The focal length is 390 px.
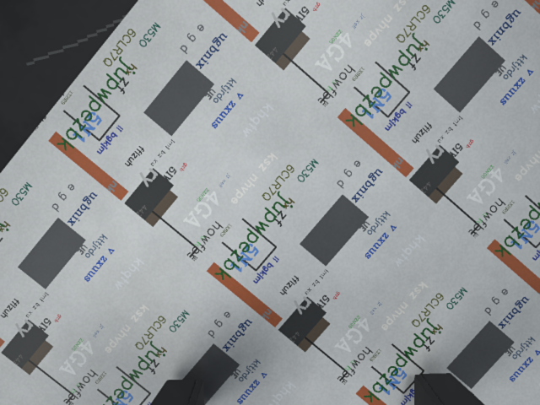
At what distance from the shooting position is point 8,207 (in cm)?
11.6

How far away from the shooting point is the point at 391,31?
113 millimetres

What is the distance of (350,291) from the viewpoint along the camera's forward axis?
11.9cm

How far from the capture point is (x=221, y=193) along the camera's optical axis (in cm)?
11.7

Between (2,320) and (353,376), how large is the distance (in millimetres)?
109

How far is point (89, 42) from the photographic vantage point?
0.11 metres

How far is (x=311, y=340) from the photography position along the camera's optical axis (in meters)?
0.12

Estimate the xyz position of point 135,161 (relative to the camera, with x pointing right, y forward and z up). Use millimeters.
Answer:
(-40, 116, 12)

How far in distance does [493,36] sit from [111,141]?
116mm

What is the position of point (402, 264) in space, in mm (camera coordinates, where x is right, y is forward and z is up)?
(40, 119, -19)

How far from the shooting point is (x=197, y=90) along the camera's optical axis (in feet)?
0.38

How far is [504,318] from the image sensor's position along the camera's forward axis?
12.0cm

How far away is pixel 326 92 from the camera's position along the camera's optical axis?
0.12 m

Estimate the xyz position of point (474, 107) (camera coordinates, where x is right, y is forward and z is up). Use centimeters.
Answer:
(6.0, 11.5, 2.8)
